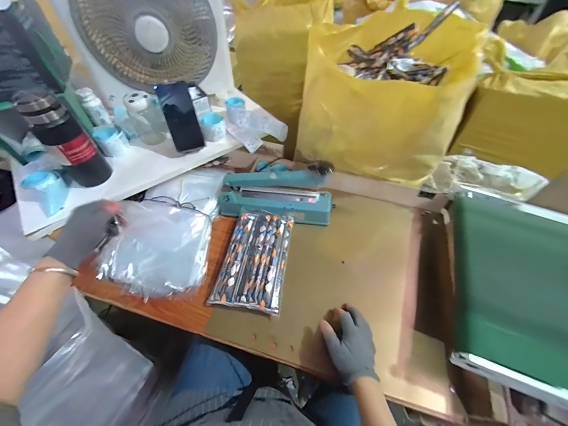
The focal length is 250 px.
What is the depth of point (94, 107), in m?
0.690
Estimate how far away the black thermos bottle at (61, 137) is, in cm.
55.3
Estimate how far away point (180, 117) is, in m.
0.653
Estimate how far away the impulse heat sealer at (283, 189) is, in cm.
65.5
